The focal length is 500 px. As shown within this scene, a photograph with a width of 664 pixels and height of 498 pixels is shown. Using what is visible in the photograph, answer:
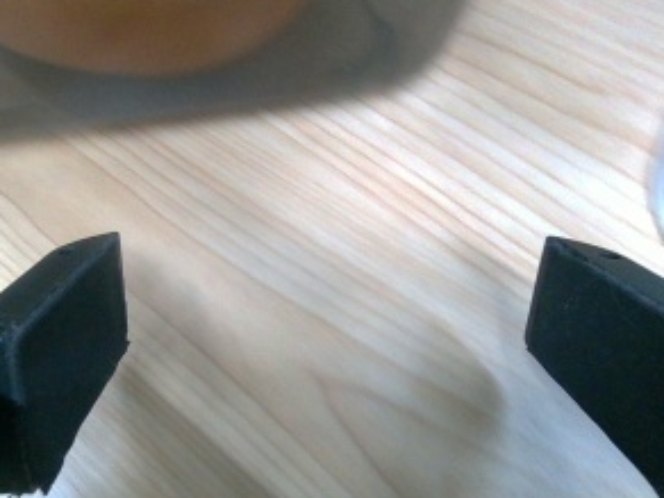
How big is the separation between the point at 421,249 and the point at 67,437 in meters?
0.088

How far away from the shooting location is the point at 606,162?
149 mm

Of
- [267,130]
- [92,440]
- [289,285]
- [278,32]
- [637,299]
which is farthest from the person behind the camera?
[278,32]

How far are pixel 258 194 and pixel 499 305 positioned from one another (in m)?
0.064

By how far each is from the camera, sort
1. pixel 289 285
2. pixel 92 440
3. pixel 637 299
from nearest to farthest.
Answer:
1. pixel 637 299
2. pixel 92 440
3. pixel 289 285

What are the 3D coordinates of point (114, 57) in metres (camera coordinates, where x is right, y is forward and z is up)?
(-0.051, 0.111, 0.045)

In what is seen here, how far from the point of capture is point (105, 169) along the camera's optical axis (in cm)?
12.3

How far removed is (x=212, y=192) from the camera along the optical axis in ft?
0.408

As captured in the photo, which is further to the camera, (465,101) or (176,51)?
(465,101)

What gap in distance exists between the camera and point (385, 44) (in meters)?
0.161

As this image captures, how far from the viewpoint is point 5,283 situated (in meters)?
0.105

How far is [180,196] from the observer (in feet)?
0.401

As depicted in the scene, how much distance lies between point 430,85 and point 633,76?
68 mm

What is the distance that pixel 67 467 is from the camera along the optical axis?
90mm

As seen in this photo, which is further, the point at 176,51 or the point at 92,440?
the point at 176,51

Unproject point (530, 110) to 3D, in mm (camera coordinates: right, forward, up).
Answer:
(59, 155, 42)

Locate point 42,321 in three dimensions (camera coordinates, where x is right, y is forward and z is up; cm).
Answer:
(-3.7, 5.9, -0.9)

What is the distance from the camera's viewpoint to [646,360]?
0.236 ft

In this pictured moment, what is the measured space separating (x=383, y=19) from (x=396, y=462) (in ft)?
0.452

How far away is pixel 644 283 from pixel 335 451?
0.200 ft

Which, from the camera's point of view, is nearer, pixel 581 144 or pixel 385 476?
pixel 385 476

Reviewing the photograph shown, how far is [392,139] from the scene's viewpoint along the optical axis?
141 millimetres

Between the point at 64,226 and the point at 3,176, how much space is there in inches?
0.95
